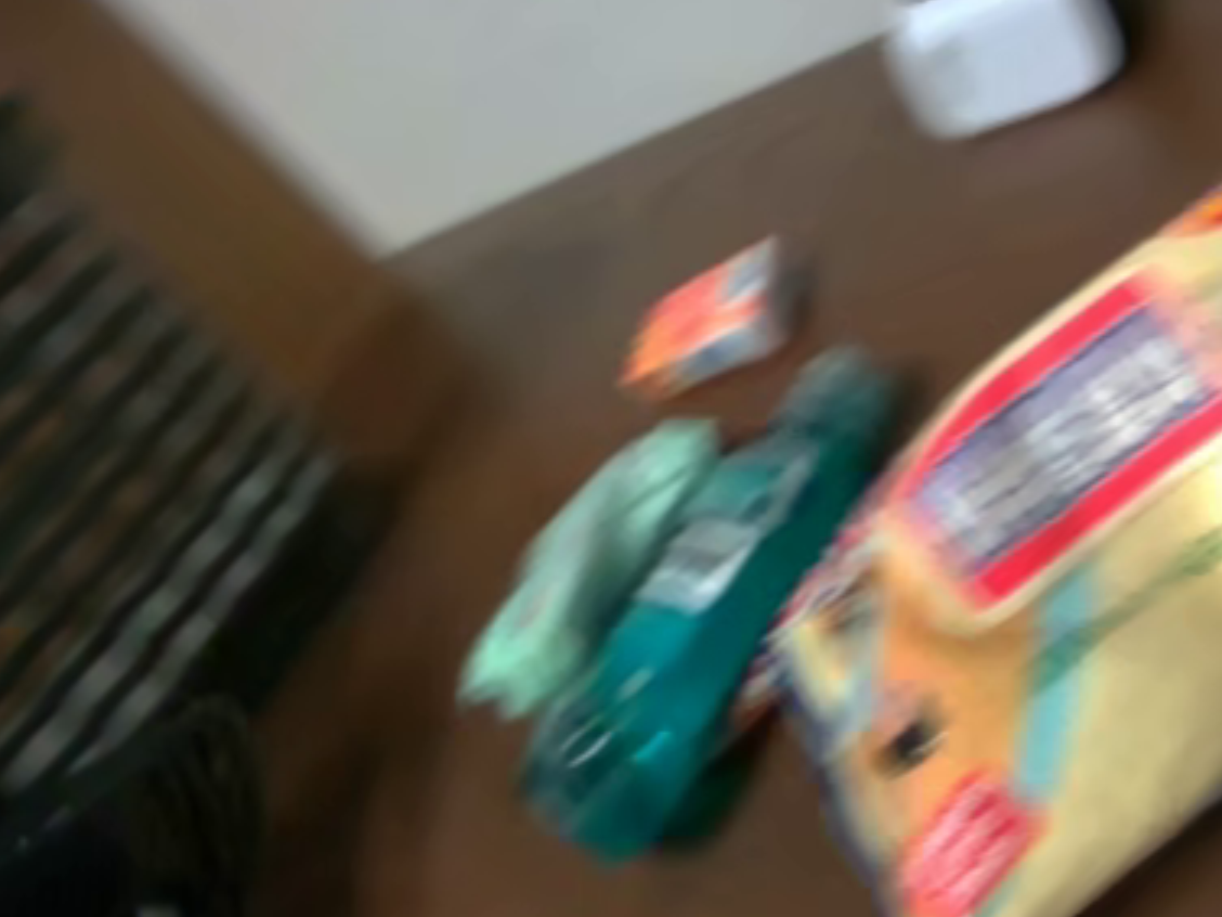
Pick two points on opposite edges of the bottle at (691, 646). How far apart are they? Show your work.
Real size ≈ 17.4 cm
Edges: (564, 834), (876, 374)
Size in pixels = sqrt((876 - 564)^2 + (834 - 374)^2) = 556 px
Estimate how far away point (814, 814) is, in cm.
28.5
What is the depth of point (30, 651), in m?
0.47
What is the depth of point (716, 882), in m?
0.29
